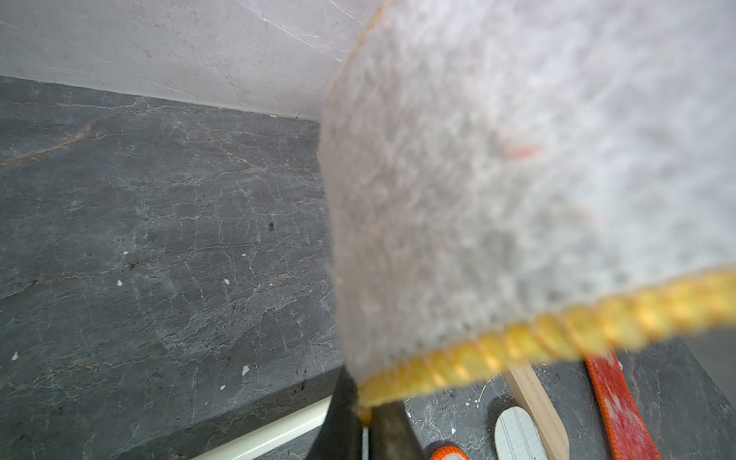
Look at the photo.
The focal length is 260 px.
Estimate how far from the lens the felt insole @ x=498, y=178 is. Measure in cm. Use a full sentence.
The estimated depth of the felt insole @ x=498, y=178 from the camera is 4.5 cm.
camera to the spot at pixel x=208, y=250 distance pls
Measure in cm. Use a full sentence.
Measured from the camera, the spot at pixel x=208, y=250 is 23.1 cm away.
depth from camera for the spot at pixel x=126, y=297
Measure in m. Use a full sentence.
The spot at pixel x=126, y=297 appears at a camera distance of 0.193 m.
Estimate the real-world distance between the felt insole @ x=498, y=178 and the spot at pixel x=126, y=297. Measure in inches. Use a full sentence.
The distance of the felt insole @ x=498, y=178 from the spot at pixel x=126, y=297 is about 10.2 in.
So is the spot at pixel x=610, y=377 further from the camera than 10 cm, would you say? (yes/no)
Yes.
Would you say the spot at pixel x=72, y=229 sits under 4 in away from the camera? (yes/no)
No.
